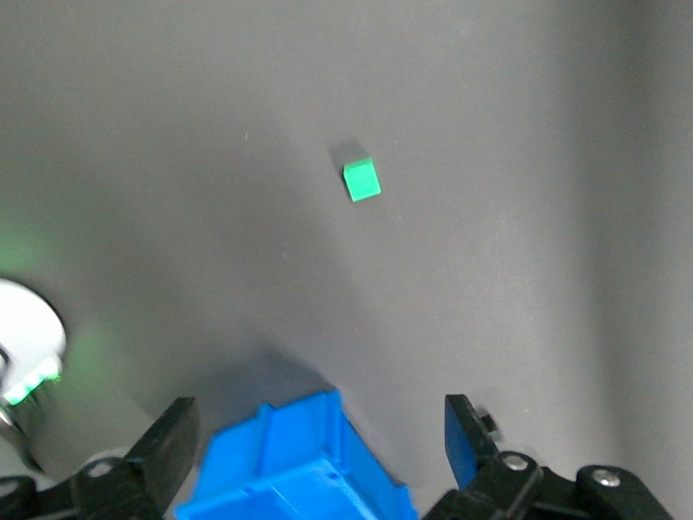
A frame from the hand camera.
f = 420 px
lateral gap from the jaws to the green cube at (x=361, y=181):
2.3 centimetres to the right
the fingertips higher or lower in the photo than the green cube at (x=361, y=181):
lower
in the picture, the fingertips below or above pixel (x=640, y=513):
above
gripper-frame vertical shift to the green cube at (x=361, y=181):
13.1 centimetres up
